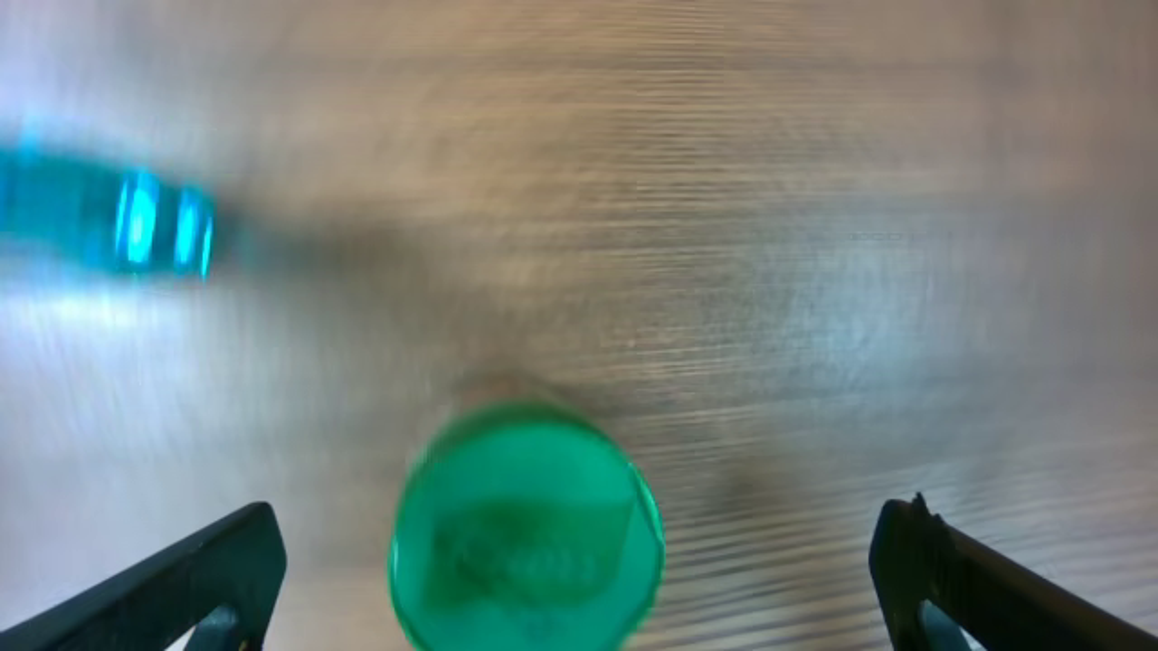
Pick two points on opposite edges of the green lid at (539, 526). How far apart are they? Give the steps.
Actual size ≈ 6.2 cm
Edges: (395, 526), (661, 526)
Apparent size = 661 - 395 = 266 px
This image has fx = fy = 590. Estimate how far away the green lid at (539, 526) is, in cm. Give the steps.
Distance from the camera = focal length · actual size / apparent size = 590 · 6.2 / 266 = 13.8 cm
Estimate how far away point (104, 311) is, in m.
0.19
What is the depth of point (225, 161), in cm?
19.6
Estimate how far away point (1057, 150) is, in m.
0.26
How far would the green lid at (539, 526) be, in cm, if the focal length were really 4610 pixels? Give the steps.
Distance from the camera = focal length · actual size / apparent size = 4610 · 6.2 / 266 = 107.5 cm
